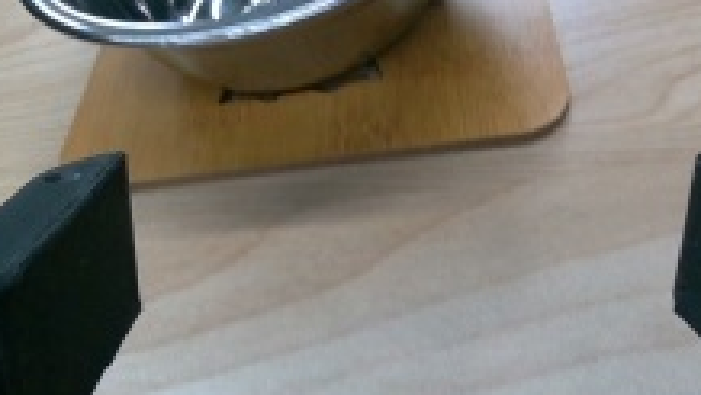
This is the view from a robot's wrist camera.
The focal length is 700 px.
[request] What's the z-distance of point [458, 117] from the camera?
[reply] ~174 mm.
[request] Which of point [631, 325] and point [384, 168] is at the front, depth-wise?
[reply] Point [631, 325].
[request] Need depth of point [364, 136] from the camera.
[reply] ~177 mm.
